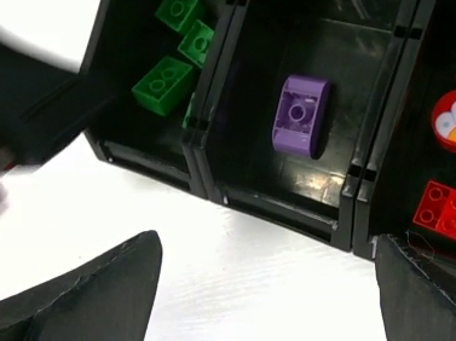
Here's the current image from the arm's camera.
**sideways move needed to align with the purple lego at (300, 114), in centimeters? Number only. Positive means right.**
1.7

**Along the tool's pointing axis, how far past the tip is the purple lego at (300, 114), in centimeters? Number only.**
19.9

